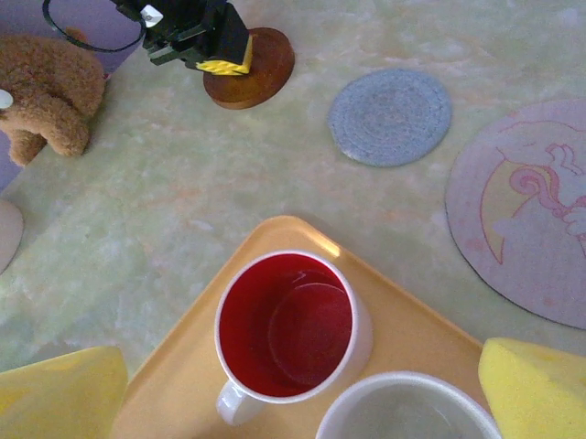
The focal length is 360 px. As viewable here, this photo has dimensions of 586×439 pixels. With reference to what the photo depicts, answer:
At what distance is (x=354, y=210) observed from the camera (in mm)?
303

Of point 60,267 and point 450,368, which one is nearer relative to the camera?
point 450,368

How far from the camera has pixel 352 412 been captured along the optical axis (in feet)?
0.536

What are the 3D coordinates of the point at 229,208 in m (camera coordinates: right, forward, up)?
(-0.064, 0.344, 0.011)

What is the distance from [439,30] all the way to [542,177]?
0.181m

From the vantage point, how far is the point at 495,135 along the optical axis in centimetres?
28.7

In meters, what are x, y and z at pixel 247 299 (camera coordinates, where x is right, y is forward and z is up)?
(-0.032, 0.234, -0.052)

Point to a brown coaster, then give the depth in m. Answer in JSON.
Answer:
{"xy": [266, 64], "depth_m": 0.387}

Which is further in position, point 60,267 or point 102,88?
point 102,88

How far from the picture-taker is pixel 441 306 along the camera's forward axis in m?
0.253

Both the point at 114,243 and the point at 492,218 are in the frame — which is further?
the point at 114,243

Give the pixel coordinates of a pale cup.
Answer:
(407, 412)

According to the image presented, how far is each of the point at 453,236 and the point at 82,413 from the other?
254 mm

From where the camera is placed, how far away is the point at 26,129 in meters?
0.420

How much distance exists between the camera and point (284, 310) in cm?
27.4

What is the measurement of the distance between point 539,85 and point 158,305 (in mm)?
382

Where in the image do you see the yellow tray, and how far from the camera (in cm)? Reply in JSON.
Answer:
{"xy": [417, 315], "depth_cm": 25.1}

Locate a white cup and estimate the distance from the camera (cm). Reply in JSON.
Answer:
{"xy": [291, 330], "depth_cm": 26.9}

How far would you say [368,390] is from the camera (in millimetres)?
157

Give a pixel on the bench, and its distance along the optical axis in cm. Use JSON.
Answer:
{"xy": [166, 230], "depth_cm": 35.8}

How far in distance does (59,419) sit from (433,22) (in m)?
0.414

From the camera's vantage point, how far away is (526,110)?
0.944ft
